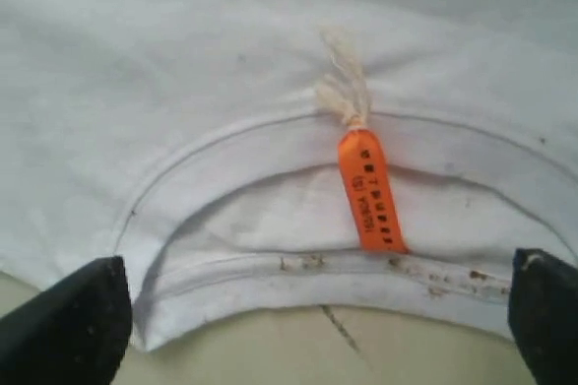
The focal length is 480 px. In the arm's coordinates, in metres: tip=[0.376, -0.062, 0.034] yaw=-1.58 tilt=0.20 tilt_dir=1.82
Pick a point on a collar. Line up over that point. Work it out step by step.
Collar: pixel (295, 290)
Where the gripper would land: (344, 203)
Error right in the picture ≈ -0.017 m
Error up in the picture ≈ -0.038 m
Picture right, in the arm's axes = (cos(yaw), sin(yaw)) = (cos(-1.58), sin(-1.58)) = (-0.009, -1.000)
Picture up, in the arm's axes = (-sin(yaw), cos(yaw)) = (1.000, -0.009)
Move = error right · picture right + error up · picture up = -0.017 · (-0.009, -1.000) + (-0.038) · (1.000, -0.009) = (-0.038, 0.017) m
Goal = tip + move = (0.376, -0.062) + (-0.038, 0.017) = (0.338, -0.045) m
Distance to move = √((-0.038)² + 0.017²) = 0.042 m
Lined up already (within 0.02 m)? 0.042 ≥ 0.02, so no
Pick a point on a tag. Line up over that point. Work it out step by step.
Tag: pixel (371, 191)
Where the gripper would land: (344, 203)
Error right in the picture ≈ 0.009 m
Error up in the picture ≈ 0.011 m
Picture right, in the arm's axes = (cos(yaw), sin(yaw)) = (cos(-1.58), sin(-1.58)) = (-0.009, -1.000)
Picture up, in the arm's axes = (-sin(yaw), cos(yaw)) = (1.000, -0.009)
Move = error right · picture right + error up · picture up = 0.009 · (-0.009, -1.000) + 0.011 · (1.000, -0.009) = (0.011, -0.009) m
Goal = tip + move = (0.376, -0.062) + (0.011, -0.009) = (0.387, -0.071) m
Distance to move = √(0.011² + (-0.009)²) = 0.014 m
Lined up already (within 0.02 m)? 0.014 < 0.02, so yes
